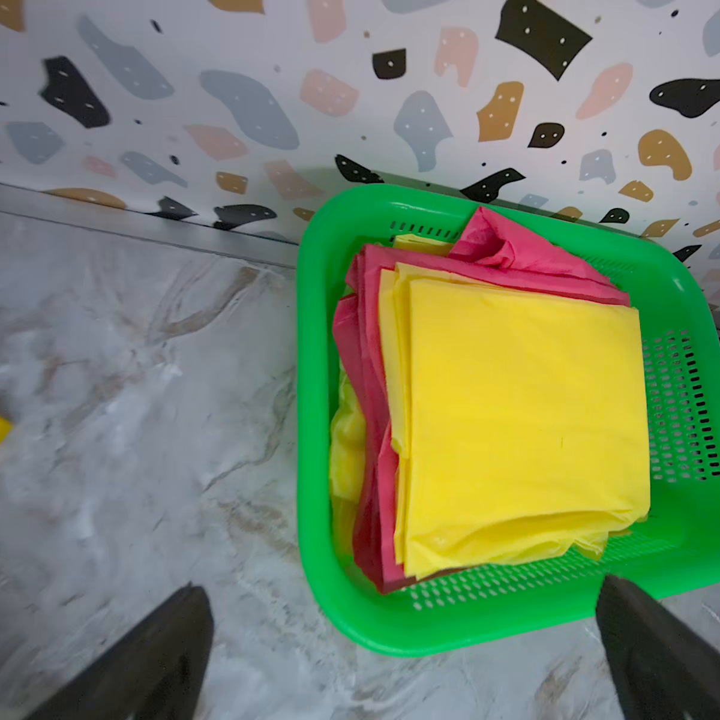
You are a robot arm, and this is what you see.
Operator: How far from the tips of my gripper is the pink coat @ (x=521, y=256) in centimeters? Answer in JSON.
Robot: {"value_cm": 24}
